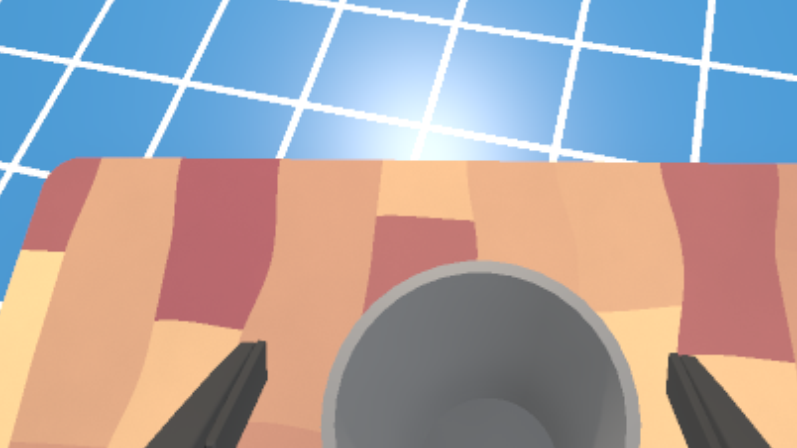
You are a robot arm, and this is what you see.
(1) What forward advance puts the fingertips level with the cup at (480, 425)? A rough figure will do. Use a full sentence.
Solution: The gripper's remaining advance to be level with the cup at (480, 425) is 10 cm.
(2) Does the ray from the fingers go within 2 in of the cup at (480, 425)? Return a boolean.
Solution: False
